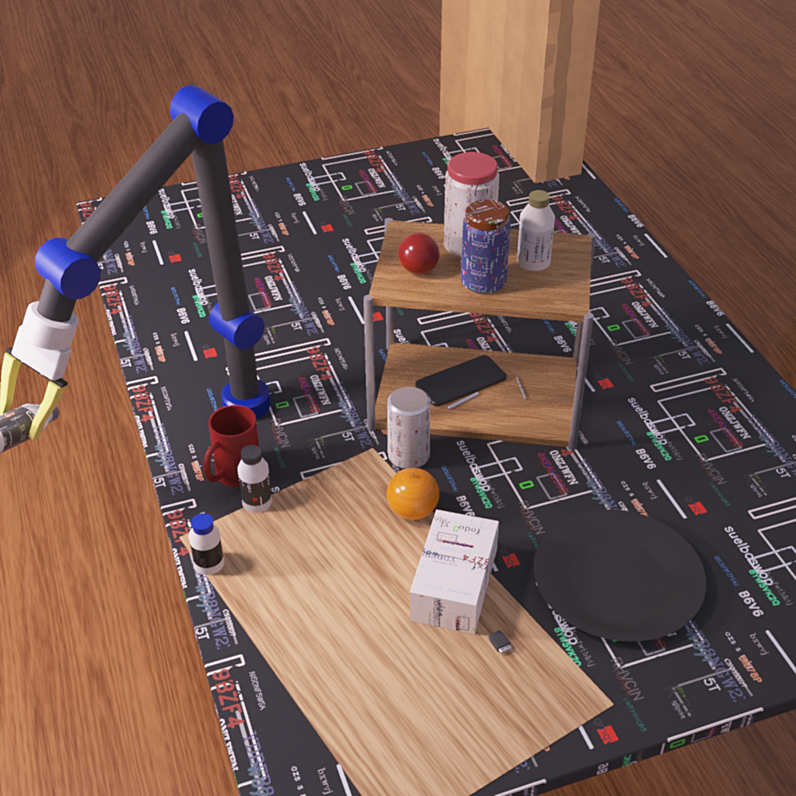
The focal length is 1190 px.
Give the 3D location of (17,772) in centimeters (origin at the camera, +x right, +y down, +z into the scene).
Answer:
(-71.1, 70.1, 223.3)

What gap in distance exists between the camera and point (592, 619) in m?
1.652

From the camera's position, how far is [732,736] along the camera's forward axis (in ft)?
7.487

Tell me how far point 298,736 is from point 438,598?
0.849 ft

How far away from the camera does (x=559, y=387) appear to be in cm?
201.6

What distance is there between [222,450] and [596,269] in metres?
0.870

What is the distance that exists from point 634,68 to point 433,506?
305.0cm

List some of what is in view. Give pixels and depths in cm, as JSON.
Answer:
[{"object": "jar", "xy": [485, 246], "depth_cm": 172.6}]

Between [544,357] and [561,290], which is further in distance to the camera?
[544,357]

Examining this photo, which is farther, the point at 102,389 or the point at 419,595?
the point at 102,389

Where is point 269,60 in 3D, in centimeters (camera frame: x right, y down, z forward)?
(-47.9, -125.8, 444.5)

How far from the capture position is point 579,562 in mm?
1739

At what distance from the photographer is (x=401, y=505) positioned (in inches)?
69.54

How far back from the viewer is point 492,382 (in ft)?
6.612

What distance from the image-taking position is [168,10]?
4778 mm

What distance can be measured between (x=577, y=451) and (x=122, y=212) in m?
0.808

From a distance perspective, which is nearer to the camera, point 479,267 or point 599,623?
point 599,623

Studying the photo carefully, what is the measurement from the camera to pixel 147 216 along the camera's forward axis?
244.1 centimetres
